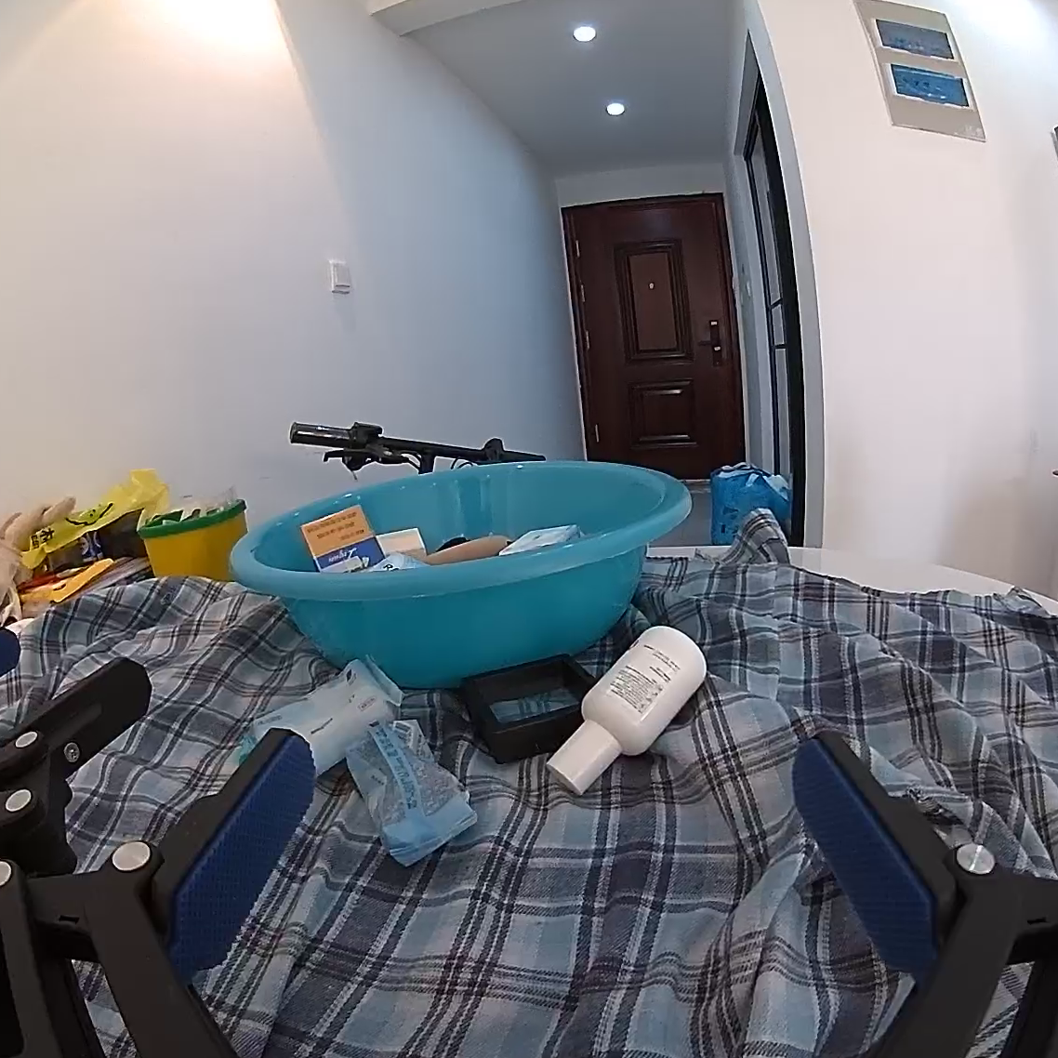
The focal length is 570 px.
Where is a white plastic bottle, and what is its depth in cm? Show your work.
Position in the image: (631, 705)
Endpoints: (562, 785), (688, 637)
Apparent span = √((688 − 562)² + (785 − 637)²) = 194 px
Actual span ≈ 9.1 cm
Depth = focal length × actual span ÷ apparent span = 570 × 9.1 ÷ 194 = 26.7 cm
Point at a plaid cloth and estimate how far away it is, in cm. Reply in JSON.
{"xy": [641, 965], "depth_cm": 15.2}
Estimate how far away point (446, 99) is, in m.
1.821
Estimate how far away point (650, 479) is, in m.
0.456
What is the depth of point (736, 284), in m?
3.555
